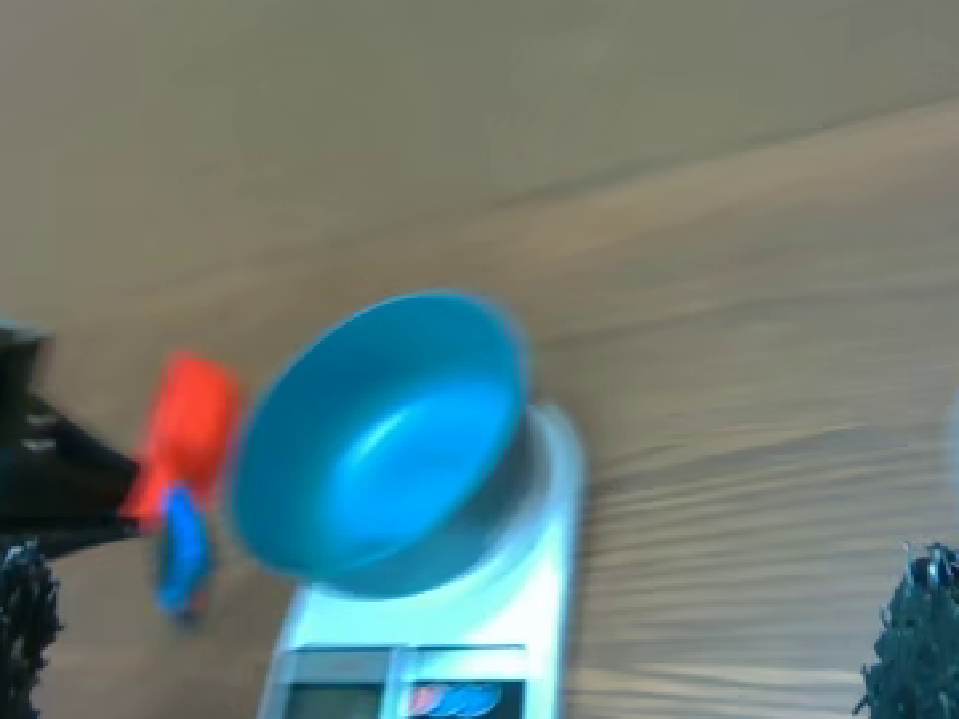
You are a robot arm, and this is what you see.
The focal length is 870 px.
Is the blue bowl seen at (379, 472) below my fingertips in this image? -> No
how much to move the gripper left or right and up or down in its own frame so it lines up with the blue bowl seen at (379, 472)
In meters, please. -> Left by 0.056 meters, then down by 0.227 meters
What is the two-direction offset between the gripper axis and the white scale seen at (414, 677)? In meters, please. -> Left by 0.030 meters, then down by 0.269 meters
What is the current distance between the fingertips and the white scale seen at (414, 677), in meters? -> 0.351 meters
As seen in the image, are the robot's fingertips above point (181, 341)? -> No
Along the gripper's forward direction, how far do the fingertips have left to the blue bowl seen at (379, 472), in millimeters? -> 326 millimeters
